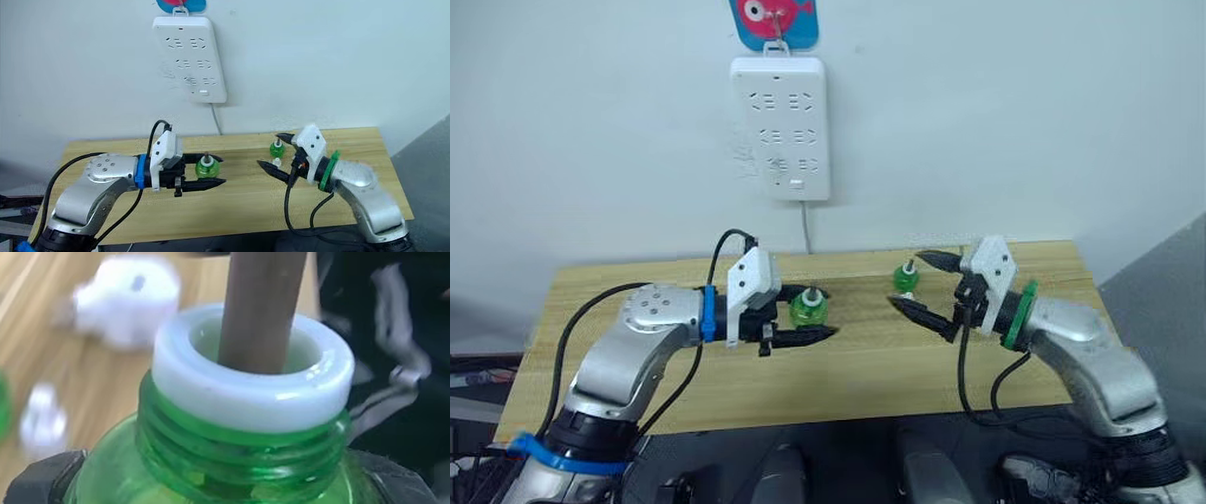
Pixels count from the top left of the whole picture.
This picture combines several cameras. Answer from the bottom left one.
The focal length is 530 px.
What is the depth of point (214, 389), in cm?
5.6
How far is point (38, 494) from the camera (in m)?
0.07
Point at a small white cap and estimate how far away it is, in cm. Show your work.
Pixel: (43, 415)
Edges: (21, 423), (67, 419)
Span in the image = sqrt((67 - 21)^2 + (423 - 419)^2) = 46 px
True span: about 2.5 cm
Distance = focal length * true span / span in the image = 530 * 2.5 / 46 = 28.8 cm
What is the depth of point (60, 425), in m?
0.29
